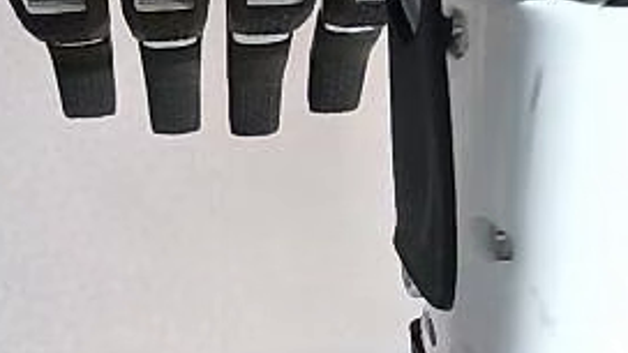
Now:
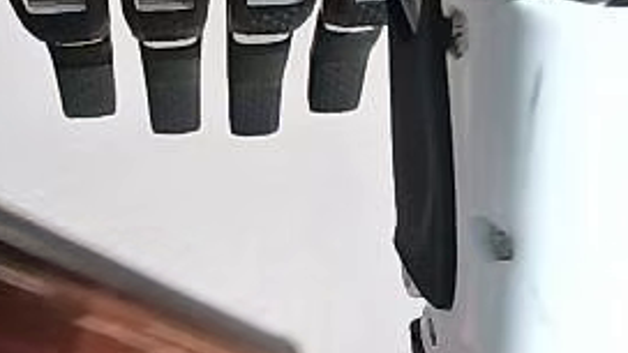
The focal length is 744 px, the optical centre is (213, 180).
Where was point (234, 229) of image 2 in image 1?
out of view
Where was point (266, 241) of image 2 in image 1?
out of view
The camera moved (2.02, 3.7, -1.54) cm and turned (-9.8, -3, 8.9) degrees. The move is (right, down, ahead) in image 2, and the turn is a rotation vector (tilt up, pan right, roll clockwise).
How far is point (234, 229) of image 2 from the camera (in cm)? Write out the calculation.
Same point in image 1: out of view, so can't triangulate
Depth by eye ≈ 96.6 cm
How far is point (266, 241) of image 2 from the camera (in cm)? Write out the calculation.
Same point in image 1: out of view, so can't triangulate
Depth by eye ≈ 100.8 cm
